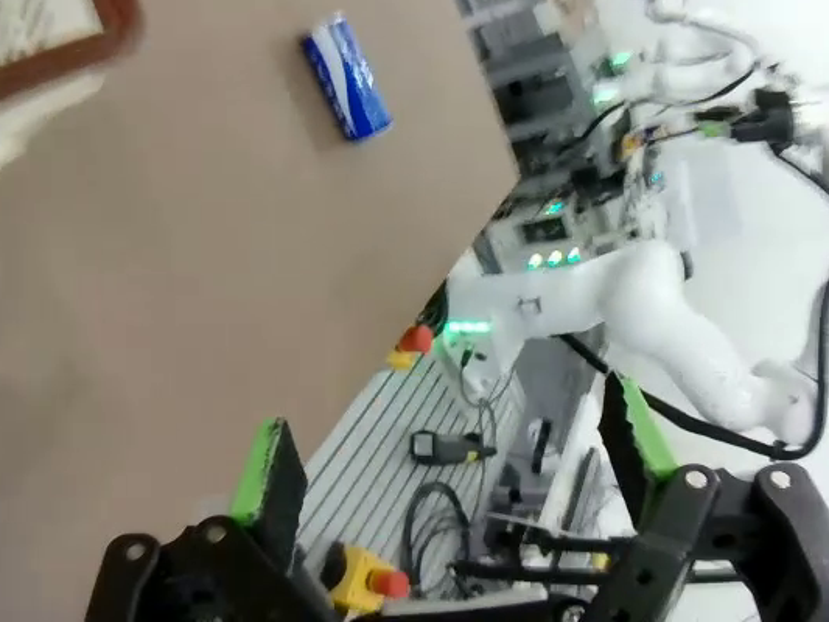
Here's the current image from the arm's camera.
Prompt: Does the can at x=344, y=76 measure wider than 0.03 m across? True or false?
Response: true

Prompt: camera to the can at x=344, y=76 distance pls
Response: 22.0 in

